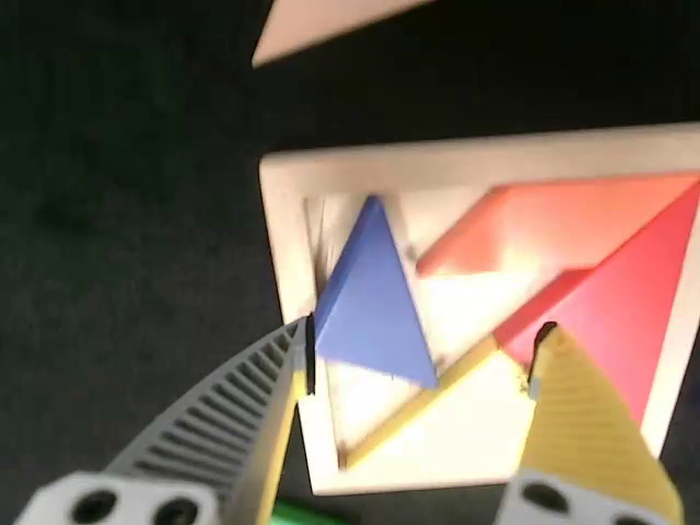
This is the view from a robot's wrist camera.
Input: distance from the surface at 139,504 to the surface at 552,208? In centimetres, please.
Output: 11 cm.
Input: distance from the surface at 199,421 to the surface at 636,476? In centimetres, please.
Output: 7 cm.
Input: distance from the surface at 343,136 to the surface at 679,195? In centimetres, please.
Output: 9 cm.
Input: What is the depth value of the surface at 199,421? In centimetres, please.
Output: 9 cm.
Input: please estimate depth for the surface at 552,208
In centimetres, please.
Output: 13 cm.
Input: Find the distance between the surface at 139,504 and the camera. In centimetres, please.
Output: 7 cm.
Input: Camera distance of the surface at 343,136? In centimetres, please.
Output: 12 cm.
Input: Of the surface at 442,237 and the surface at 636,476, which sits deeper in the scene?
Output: The surface at 442,237.
